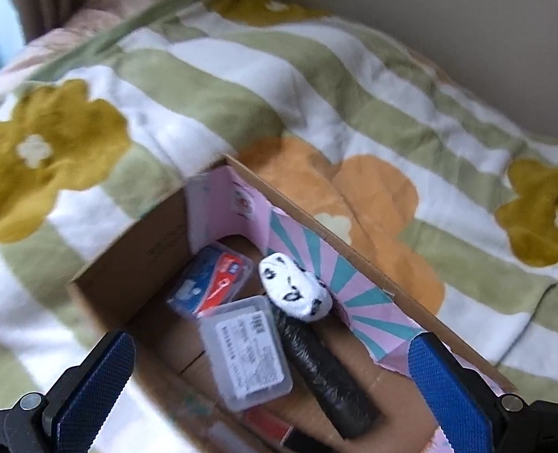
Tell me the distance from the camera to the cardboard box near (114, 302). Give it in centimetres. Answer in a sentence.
Its depth is about 25.5 centimetres.
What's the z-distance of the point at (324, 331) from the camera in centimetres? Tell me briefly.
29.4 centimetres.
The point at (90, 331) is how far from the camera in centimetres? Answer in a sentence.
The point at (90, 331) sits about 27.8 centimetres away.
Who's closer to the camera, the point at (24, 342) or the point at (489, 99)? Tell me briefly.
the point at (24, 342)
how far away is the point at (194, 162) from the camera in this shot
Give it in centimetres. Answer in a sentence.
It's 33.9 centimetres away.
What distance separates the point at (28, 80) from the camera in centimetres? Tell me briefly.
About 37.1 centimetres.
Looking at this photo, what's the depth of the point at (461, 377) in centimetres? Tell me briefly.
7.8 centimetres, roughly.
